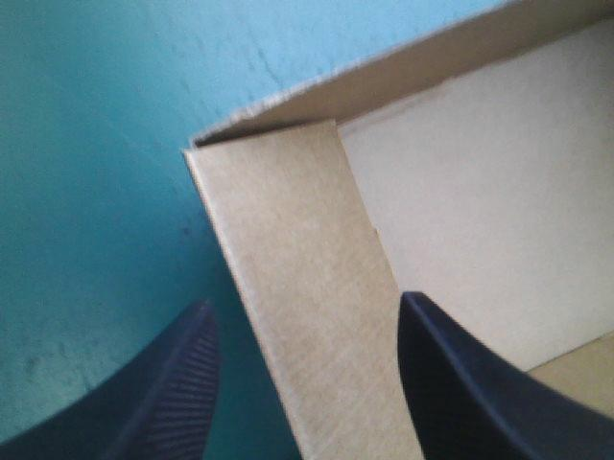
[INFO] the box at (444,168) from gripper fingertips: 19.5 cm
